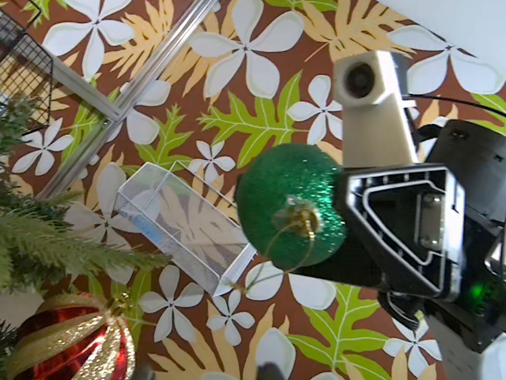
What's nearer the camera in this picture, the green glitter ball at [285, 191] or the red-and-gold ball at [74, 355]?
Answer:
The green glitter ball.
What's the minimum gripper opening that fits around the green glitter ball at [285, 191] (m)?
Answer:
0.044 metres.
